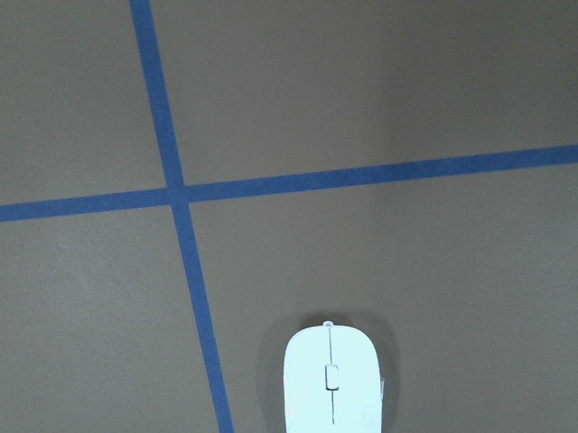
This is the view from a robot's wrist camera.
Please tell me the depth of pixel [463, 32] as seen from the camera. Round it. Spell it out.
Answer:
twenty-one centimetres
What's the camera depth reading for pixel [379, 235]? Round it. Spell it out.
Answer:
twenty-five centimetres
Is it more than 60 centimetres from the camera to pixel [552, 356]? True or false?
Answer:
false
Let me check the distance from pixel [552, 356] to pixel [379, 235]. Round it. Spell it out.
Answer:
fourteen centimetres
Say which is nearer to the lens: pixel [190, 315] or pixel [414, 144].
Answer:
pixel [414, 144]
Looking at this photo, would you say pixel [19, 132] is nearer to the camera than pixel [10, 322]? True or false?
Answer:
true
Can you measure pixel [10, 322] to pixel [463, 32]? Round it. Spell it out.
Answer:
thirty-two centimetres
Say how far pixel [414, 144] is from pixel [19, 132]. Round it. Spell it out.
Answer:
twenty-two centimetres
